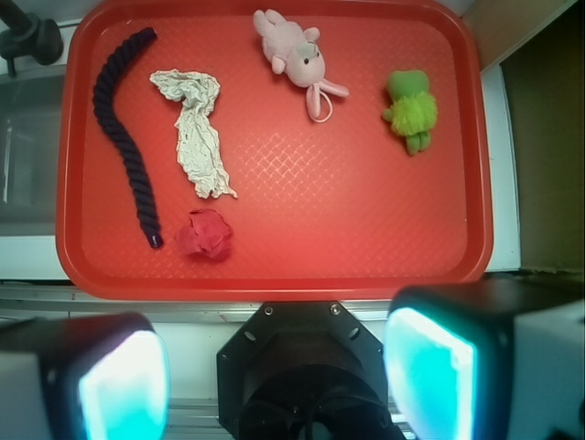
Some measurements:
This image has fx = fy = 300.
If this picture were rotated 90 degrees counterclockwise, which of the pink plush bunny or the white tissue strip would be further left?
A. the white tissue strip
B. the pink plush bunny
B.
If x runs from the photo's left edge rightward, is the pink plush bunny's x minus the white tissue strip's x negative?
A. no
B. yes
A.
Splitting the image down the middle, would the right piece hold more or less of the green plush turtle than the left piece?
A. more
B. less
A.
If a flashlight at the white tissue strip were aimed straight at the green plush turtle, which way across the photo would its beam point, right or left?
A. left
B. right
B.
